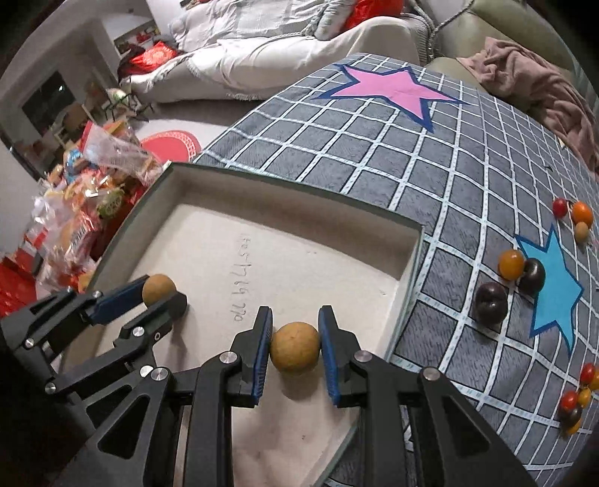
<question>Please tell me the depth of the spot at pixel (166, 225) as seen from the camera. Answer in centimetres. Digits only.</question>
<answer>18.7</answer>
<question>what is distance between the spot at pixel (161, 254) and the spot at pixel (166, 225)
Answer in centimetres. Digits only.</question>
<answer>3.1</answer>
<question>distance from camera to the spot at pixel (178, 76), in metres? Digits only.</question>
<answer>1.095</answer>
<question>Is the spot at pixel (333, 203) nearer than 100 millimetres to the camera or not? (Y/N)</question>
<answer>N</answer>
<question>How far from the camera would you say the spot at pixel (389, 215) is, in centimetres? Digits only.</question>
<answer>12.2</answer>
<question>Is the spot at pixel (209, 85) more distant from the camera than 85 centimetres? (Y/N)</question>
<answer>Y</answer>
